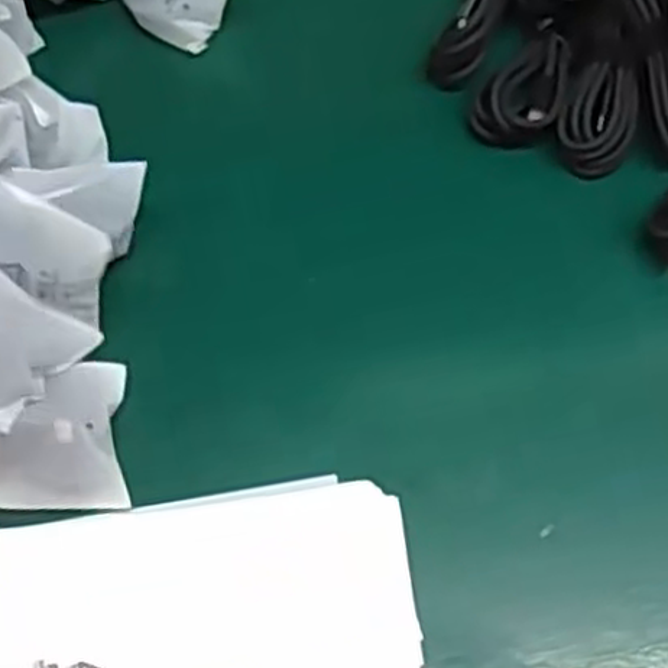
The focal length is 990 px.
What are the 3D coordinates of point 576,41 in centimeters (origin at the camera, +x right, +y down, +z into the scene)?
(11.1, -13.3, 48.5)

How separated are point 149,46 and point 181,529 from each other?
25.3 centimetres

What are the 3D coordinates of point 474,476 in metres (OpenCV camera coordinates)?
(0.058, 0.060, 0.410)

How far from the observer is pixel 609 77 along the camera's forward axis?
0.47 m

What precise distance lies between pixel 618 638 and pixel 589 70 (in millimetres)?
253

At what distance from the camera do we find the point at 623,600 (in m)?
0.39

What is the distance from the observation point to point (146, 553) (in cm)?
38.8

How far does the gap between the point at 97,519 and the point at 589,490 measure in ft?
0.66

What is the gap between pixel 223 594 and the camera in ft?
1.26

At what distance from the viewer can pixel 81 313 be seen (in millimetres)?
412

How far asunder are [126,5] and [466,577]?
32.4cm

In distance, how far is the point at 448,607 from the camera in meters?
0.38

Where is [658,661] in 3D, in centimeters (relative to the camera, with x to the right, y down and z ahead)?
(12.5, 12.7, 37.4)

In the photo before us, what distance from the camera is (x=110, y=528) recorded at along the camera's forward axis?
0.39m

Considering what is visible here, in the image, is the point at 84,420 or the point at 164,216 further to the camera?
the point at 164,216

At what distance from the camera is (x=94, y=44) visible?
513 mm

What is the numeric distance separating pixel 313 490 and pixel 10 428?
0.12 metres

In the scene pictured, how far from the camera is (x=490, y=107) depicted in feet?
1.52

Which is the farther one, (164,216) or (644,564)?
(164,216)

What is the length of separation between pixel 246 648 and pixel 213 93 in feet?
0.92
